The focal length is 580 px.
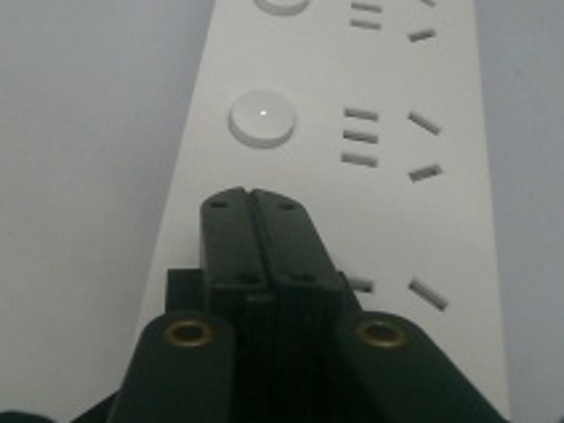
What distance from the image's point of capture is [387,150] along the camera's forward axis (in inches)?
5.40

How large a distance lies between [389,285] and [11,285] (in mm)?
87

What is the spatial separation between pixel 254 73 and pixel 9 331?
8.6 centimetres

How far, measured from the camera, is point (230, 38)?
0.148 meters

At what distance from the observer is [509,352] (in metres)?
0.150

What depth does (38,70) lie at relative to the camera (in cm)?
16.7

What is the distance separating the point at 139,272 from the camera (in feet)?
0.464

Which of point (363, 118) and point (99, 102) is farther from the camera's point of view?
point (99, 102)

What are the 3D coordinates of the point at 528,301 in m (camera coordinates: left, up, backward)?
(-0.061, -0.023, -0.158)

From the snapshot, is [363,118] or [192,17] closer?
[363,118]

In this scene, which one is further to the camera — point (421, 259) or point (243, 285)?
point (421, 259)

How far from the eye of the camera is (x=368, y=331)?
0.246 ft

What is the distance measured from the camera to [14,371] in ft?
0.405

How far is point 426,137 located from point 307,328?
7.8 cm

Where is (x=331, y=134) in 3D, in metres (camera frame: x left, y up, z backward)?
(-0.011, 0.018, -0.137)

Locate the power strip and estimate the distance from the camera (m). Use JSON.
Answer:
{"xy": [363, 57], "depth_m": 0.151}

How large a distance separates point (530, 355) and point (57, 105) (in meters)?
0.141

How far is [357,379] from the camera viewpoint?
67 millimetres
